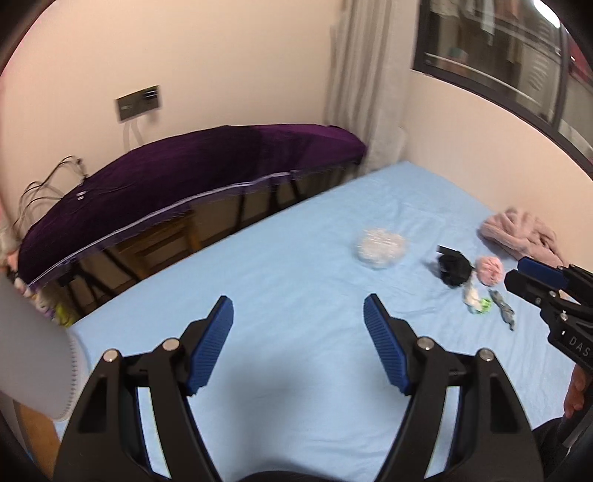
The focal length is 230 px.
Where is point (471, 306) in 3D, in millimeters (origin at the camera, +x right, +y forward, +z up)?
(437, 433, -166)

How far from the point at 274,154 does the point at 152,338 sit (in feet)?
2.176

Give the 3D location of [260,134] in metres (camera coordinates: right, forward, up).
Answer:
(-0.131, 0.719, 0.366)

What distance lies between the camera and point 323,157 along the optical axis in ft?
2.897

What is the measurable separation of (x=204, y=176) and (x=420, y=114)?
102.9 cm

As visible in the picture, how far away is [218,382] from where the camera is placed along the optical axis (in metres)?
0.321

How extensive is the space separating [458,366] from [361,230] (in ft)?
1.877

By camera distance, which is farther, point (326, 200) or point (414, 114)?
point (414, 114)

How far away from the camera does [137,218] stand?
1.763ft

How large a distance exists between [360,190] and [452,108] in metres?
0.664

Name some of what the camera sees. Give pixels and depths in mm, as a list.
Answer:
- blue bed [297, 282]: 486 mm

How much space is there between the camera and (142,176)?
1.721ft

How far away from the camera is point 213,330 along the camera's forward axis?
3.50 inches

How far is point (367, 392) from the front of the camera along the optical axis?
319 mm

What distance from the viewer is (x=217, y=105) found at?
2.487 ft

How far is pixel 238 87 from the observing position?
76.5 centimetres

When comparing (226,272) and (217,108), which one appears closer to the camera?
(226,272)

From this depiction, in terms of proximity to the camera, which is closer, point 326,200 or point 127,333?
point 127,333
